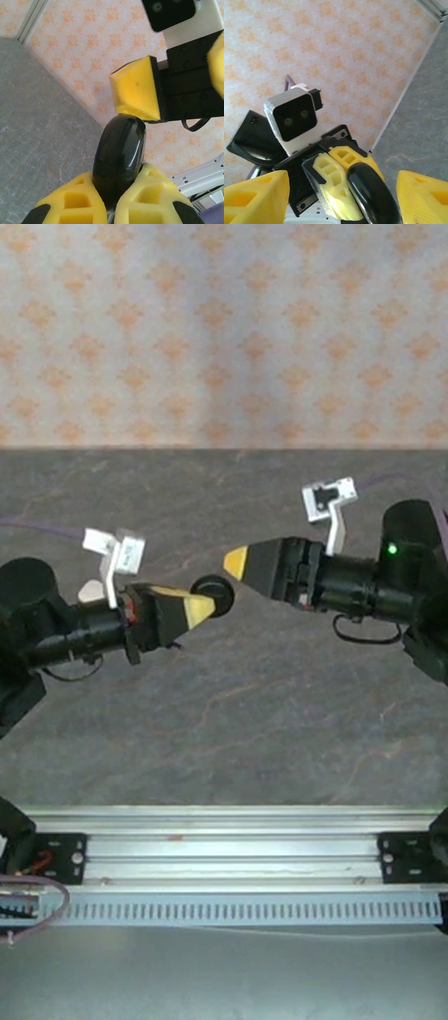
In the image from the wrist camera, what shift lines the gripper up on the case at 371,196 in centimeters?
right 1.8; down 2.8
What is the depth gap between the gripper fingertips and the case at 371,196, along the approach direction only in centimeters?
1.2
